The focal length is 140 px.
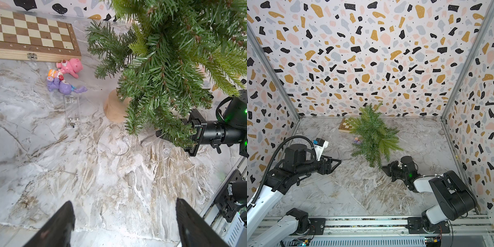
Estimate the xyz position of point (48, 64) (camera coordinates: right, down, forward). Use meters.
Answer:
(-0.199, -0.146, 0.381)

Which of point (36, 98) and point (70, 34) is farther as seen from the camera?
point (70, 34)

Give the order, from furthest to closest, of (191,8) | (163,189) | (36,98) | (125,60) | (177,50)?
(163,189)
(36,98)
(125,60)
(177,50)
(191,8)

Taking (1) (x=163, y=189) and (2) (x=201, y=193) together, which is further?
(2) (x=201, y=193)

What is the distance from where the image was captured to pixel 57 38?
39.0 centimetres

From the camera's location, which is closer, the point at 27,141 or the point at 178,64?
the point at 178,64

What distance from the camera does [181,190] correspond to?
0.387 metres

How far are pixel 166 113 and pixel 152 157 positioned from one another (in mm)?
188

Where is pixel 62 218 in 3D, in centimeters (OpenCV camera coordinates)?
(-3.4, 5.0, 7.7)

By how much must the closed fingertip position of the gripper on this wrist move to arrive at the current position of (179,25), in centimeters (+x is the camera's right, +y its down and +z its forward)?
(6.6, -16.5, 7.9)

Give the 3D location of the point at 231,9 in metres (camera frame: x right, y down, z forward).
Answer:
(0.114, -0.113, 0.148)

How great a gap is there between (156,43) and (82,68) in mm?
284

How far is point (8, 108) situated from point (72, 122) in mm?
129

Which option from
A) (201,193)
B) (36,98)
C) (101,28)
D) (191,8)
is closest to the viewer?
(191,8)

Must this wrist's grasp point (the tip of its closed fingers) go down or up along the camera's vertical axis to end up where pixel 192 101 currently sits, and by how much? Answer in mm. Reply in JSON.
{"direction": "up", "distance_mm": 82}

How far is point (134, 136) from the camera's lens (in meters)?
0.398

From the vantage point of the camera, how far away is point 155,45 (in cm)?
20.4

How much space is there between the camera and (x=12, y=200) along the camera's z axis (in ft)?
0.781

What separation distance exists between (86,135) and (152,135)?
0.665 feet

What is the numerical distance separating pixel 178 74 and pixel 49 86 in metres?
0.292

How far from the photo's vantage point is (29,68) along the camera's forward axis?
0.354 metres

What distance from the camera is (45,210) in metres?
0.250

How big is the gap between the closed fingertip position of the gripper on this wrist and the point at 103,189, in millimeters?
231

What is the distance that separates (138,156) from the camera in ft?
1.236

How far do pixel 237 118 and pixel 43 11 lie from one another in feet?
2.046

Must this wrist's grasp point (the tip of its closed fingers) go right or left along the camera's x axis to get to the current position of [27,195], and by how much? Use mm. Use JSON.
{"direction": "left", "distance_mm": 175}

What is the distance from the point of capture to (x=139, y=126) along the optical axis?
0.183 metres
